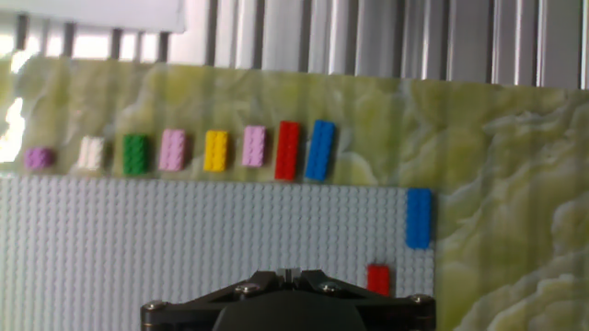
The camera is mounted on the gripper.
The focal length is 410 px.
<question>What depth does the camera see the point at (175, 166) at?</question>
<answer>Roughly 33.6 centimetres</answer>
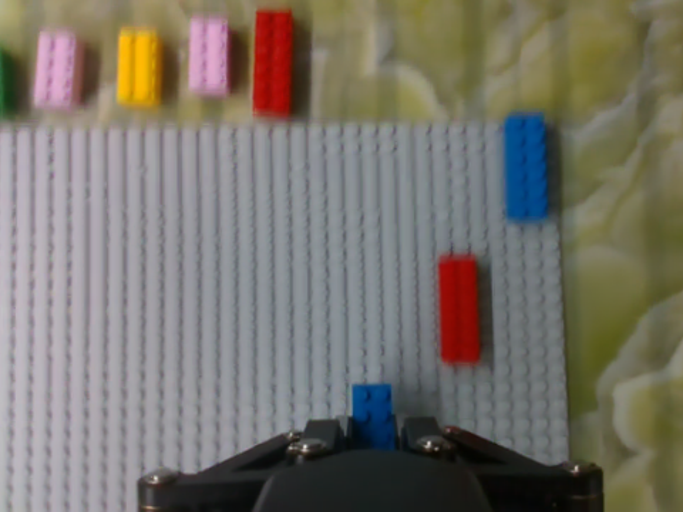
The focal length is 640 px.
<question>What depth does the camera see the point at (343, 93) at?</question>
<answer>Roughly 29.2 centimetres</answer>
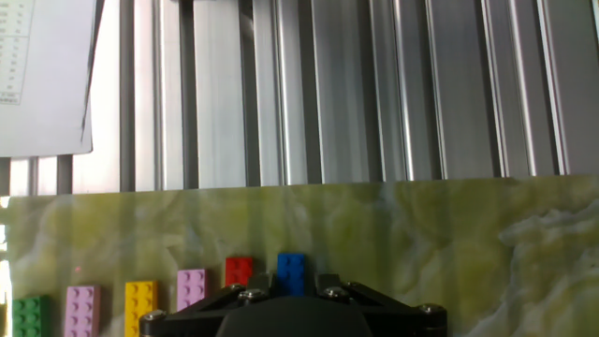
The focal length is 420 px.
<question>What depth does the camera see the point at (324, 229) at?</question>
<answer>Roughly 26.8 centimetres</answer>
